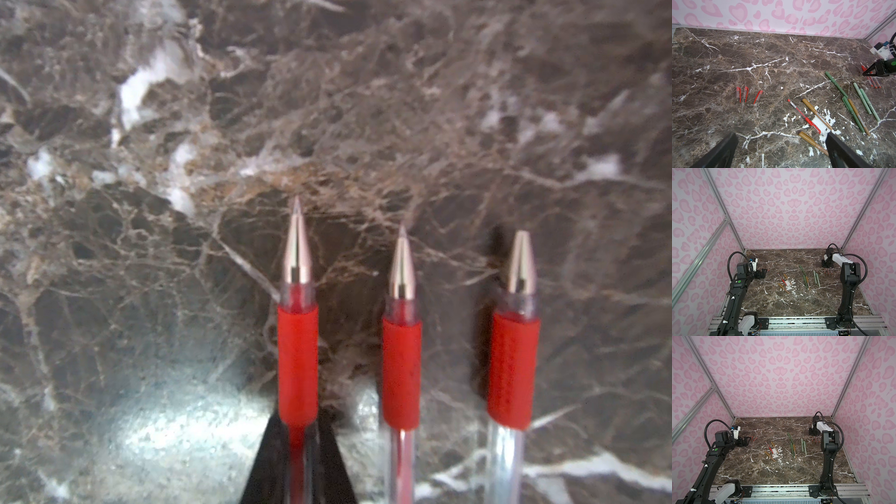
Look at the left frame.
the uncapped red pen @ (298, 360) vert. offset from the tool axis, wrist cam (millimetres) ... 22 up
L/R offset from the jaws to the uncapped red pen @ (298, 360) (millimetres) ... 2 to the right
